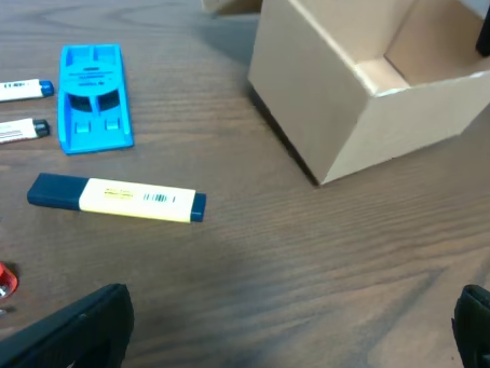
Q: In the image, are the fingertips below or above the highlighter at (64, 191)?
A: below
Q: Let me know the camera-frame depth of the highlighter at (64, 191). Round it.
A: about 0.24 metres
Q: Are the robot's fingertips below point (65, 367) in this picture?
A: no
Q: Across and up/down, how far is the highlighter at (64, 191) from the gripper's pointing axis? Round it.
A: left: 0.15 metres; down: 0.04 metres
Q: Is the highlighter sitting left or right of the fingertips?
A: left
